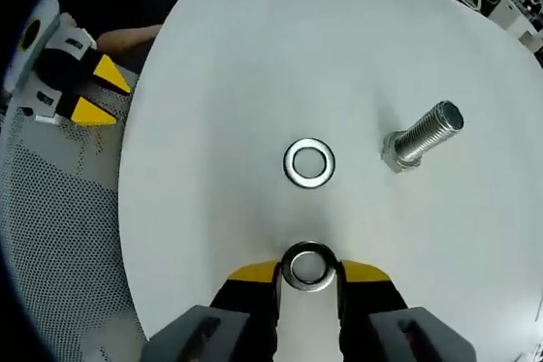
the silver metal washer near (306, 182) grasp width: 3.5 centimetres
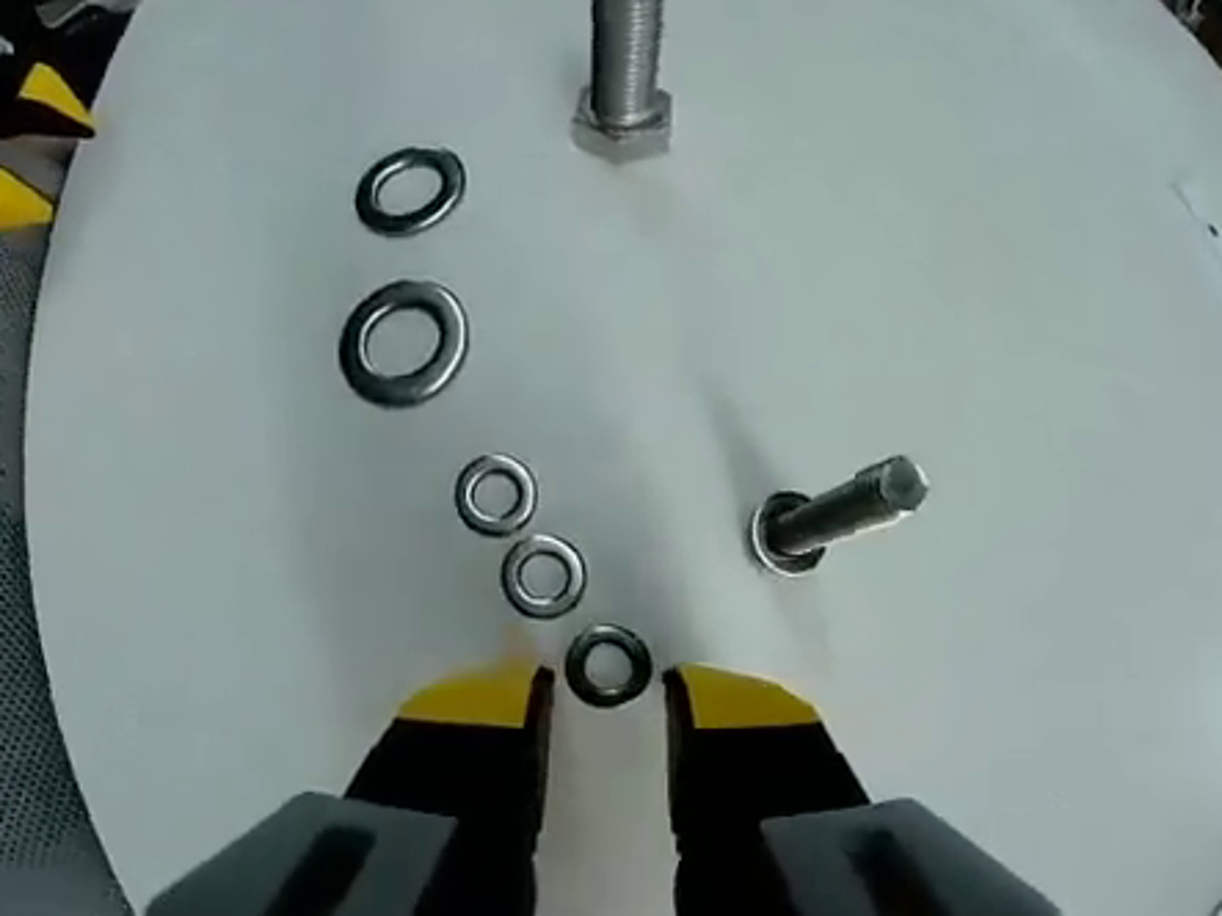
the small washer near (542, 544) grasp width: 1.9 centimetres
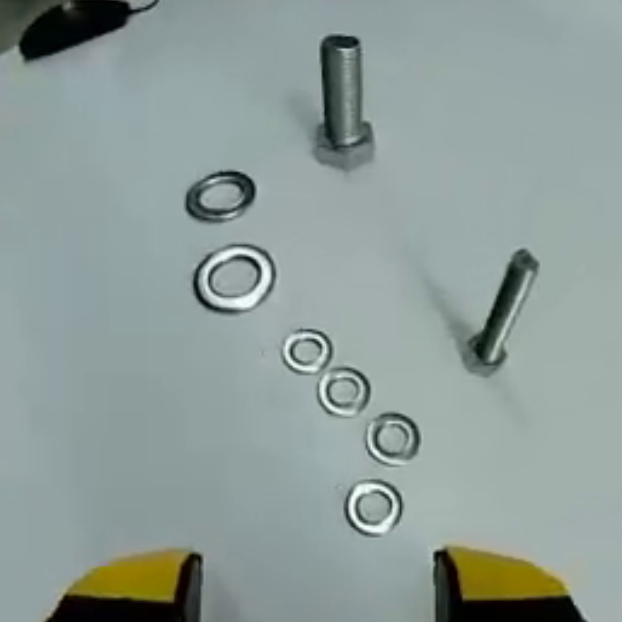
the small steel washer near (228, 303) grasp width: 3.6 centimetres
